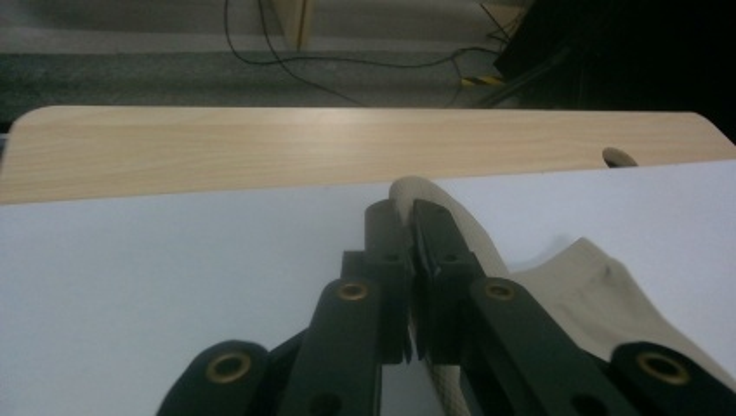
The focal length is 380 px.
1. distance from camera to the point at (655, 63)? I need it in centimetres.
113.0
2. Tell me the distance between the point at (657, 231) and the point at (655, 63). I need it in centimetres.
109.5
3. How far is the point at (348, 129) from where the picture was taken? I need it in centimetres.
34.0
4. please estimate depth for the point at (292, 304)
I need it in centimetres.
21.7
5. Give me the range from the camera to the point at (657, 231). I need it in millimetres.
342
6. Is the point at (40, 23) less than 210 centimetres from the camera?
yes
